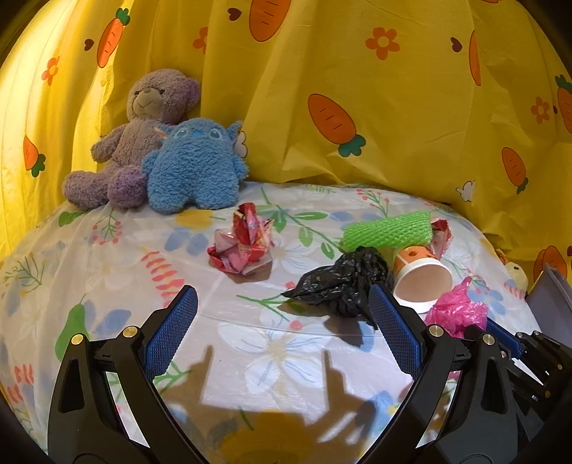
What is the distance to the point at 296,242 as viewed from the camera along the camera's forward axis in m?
0.308

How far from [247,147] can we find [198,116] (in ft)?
0.620

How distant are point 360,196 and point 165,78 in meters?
0.512

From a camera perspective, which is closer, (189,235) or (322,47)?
(189,235)

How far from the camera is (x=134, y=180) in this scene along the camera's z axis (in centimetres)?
29.4

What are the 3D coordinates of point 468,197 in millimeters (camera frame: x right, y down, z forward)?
(429, -69, 365)

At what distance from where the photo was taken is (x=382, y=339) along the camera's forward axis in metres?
0.181

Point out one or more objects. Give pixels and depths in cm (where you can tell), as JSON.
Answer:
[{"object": "pink plastic bag", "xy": [458, 311], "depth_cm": 12.2}, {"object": "yellow carrot curtain", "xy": [393, 89], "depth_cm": 33.1}, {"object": "crumpled red wrapper", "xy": [242, 243], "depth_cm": 21.7}, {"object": "blue plush toy", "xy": [193, 168], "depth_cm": 33.2}, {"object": "purple teddy bear", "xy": [143, 136], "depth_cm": 37.8}, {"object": "green foam net", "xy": [386, 230]}]

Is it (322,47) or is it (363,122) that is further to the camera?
(363,122)

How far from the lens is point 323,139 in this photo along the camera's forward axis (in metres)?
0.445

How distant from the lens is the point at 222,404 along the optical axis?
0.121 meters

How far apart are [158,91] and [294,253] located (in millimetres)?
456

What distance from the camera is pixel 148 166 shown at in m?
0.323

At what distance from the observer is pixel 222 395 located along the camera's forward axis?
0.128 metres

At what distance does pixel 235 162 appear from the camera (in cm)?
39.1

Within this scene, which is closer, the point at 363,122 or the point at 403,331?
the point at 403,331

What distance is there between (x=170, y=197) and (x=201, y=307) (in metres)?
0.201

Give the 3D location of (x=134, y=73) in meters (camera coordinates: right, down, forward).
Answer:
(-0.394, -0.408, 0.360)
